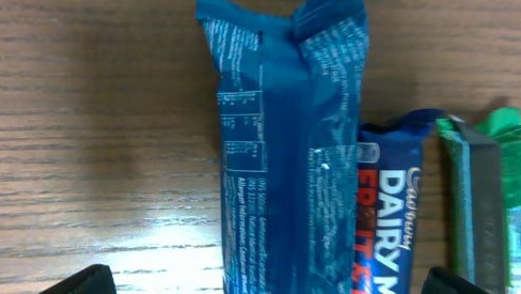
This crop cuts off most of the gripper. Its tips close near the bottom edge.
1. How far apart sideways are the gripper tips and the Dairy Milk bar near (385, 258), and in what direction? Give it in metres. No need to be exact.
About 0.05 metres right, I think.
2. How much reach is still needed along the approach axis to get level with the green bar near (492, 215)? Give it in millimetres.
Around 43 millimetres to go.
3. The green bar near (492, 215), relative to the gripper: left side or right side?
Pretty sure it's right.
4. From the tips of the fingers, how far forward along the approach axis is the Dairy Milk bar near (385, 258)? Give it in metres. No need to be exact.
0.03 metres.
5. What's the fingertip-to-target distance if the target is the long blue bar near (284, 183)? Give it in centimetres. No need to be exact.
I'd put it at 3 centimetres.
